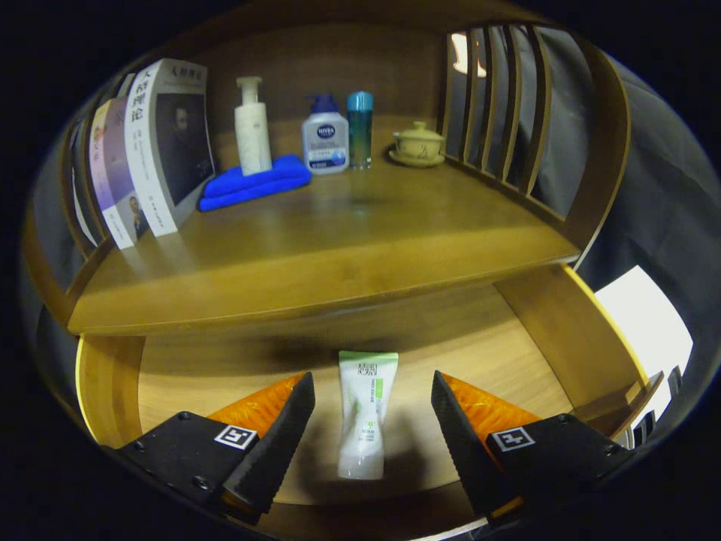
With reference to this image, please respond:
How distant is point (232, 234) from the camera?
0.613 feet

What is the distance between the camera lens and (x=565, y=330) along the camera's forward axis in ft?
0.545

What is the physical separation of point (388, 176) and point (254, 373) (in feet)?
1.021

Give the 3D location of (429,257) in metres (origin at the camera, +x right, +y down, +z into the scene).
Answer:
(0.045, -0.010, 0.153)

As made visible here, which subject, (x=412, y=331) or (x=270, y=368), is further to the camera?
(x=412, y=331)

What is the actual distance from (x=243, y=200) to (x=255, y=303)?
18.2 centimetres

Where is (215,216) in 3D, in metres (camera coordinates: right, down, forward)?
(-0.157, -0.067, 0.220)

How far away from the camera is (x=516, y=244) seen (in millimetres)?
167

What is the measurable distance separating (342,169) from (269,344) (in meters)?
0.274

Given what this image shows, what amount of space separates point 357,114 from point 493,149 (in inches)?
8.19

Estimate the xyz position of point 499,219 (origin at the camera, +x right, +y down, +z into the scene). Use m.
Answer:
(0.134, -0.058, 0.203)

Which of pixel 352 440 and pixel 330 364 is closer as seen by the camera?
pixel 352 440

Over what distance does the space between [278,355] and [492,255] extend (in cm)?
21.7

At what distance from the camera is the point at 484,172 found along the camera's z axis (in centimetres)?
29.6

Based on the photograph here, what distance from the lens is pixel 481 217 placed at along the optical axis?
8.08 inches

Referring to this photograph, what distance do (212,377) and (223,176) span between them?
0.278 m

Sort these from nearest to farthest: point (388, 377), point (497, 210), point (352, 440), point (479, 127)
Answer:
point (352, 440)
point (388, 377)
point (497, 210)
point (479, 127)

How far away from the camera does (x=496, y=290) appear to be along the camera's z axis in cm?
27.8

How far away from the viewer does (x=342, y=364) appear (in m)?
0.201

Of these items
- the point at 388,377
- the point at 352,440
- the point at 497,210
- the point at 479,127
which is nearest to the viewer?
the point at 352,440

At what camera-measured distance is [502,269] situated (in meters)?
0.143

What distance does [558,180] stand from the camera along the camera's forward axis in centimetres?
58.6

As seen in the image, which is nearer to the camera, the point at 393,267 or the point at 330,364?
the point at 393,267
